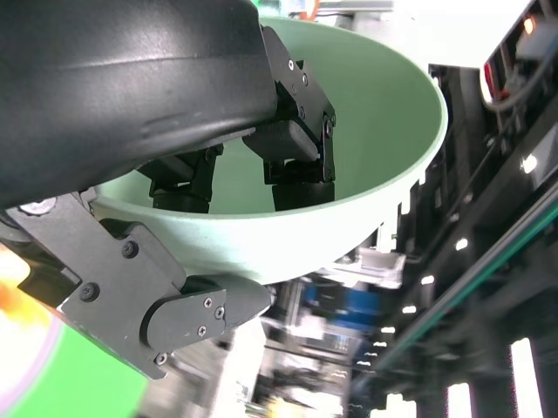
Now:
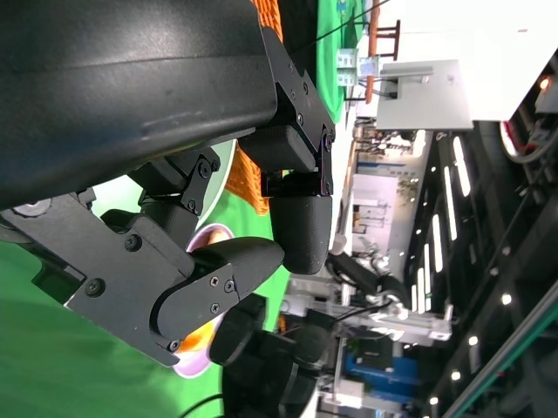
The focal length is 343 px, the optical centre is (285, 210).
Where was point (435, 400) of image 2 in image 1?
[392, 329]
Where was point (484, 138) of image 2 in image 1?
[462, 81]
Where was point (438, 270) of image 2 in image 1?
[404, 213]
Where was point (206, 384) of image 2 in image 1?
out of view
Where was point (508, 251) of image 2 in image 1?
[470, 198]
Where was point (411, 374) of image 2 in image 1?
[372, 306]
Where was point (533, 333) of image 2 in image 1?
[481, 276]
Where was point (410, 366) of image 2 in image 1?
[372, 298]
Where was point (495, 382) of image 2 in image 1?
[444, 317]
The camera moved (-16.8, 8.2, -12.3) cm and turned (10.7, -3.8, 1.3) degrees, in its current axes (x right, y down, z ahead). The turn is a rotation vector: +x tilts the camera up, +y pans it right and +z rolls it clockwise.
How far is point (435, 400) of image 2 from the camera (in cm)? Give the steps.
Match in image 1: (392, 329)
Lens distortion: small
Corrected for the turn = (392, 329) rotated by (-10.7, 3.8, -1.3) degrees = (432, 408)
Parallax in y = 408 − 400 = 8 px, too small to triangulate
Estimated depth ≈ 638.1 cm
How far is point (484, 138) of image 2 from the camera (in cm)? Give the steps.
Match in image 1: (462, 81)
Lens distortion: small
Corrected for the turn = (462, 81) rotated by (-10.7, 3.8, -1.3) degrees = (479, 143)
Parallax in x = 479 − 484 = -5 px, too small to triangulate
Estimated depth ≈ 582.6 cm
